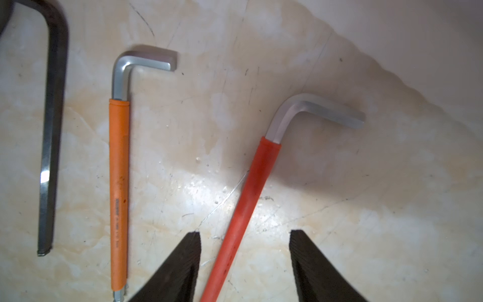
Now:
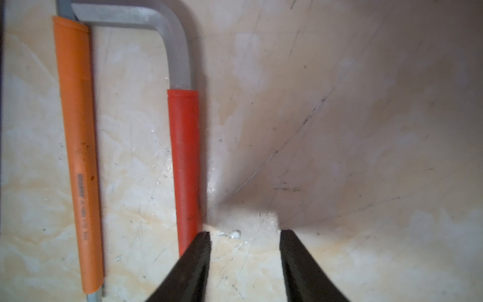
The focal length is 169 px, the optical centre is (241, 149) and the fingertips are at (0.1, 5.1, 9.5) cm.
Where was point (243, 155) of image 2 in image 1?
[225, 175]
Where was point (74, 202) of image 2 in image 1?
[111, 219]
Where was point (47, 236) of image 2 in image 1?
[87, 246]
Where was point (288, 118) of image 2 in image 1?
[253, 146]
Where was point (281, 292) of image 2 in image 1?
[269, 286]
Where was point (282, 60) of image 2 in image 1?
[243, 107]
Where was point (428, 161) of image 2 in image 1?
[363, 170]
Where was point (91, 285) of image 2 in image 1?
[119, 284]
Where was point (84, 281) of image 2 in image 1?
[113, 281]
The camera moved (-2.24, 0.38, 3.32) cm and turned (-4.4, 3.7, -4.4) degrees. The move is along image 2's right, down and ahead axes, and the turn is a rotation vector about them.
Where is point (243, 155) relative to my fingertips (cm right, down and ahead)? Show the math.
Same point in image 1: (225, 175)
Lens distortion: small
Corrected for the turn = (225, 175) rotated by (4.4, -3.7, 4.4) degrees = (213, 160)
Shift in x = 213 − 243 = -30 px
Pixels from centre = 213 − 241 = -28 px
Depth = (focal length × move right − pixels from centre × move ahead) ÷ shift = (169 × (-2.24) − (-28) × 3.32) ÷ (-30) = (-378.56 − (-92.96)) ÷ (-30) = -285.6 ÷ (-30) = 9.5 cm
Right of the camera = (x − centre x) × depth ÷ focal length = (243 − 241) × 9.5 ÷ 169 = 0.1 cm
Down from the camera = (y − centre y) × depth ÷ focal length = (155 − 149) × 9.5 ÷ 169 = 0.3 cm
Offset = (right, down, depth) − fingertips = (0.1, 0.3, 9.5) − (0.1, 5.1, 9.5) = (0.0, -4.8, 0.0) cm
Between the fingers? no
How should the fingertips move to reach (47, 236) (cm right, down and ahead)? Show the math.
Same point in image 1: (87, 246)
Lens distortion: small, but non-square pixels can throw off triangulation
Depth ≈ 11.6 cm
Right of the camera ≈ -13.3 cm
Down from the camera ≈ 5.6 cm
Offset = (right, down, depth) − fingertips = (-13.3, 5.6, 11.6) − (0.1, 5.1, 9.5) = (-13.4, 0.5, 2.1) cm
Between the fingers? no
